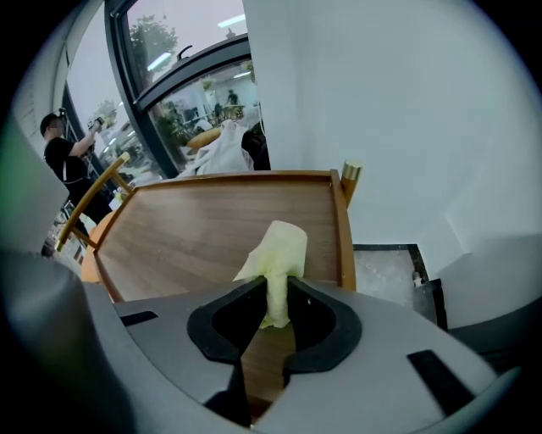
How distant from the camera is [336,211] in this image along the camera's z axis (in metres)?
0.143

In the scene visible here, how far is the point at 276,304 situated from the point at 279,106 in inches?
15.31

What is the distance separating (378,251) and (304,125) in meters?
0.863

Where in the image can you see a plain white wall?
[381, 111]

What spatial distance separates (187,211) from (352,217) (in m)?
0.611

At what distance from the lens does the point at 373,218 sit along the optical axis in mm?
521

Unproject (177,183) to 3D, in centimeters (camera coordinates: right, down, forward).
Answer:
(-24.7, -8.2, 26.9)

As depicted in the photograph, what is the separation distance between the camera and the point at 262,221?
16.7cm

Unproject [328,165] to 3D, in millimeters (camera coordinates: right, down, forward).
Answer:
(162, -159, 372)

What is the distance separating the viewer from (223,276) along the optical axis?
0.422ft

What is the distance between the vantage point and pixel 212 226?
176mm

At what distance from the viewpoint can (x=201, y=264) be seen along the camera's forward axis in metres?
0.142

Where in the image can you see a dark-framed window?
[128, 94]

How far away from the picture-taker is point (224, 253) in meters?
0.147

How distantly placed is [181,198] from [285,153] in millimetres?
304

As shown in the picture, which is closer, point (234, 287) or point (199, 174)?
point (234, 287)

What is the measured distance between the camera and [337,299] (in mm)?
64

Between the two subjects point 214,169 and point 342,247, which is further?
point 214,169
